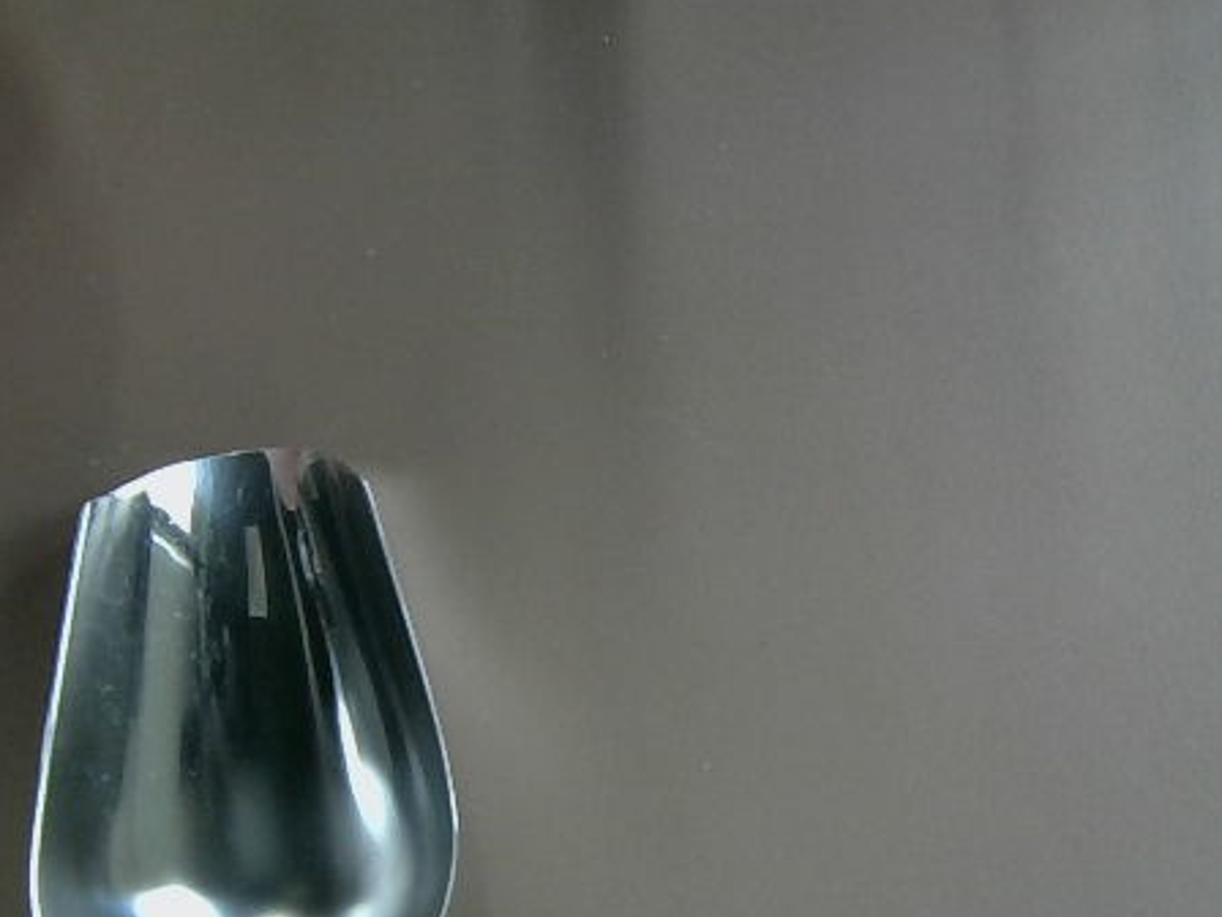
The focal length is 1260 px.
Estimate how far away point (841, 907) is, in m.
0.335
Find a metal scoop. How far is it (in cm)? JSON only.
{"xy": [246, 801], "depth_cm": 30.2}
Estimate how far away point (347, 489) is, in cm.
30.7
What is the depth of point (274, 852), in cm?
30.2
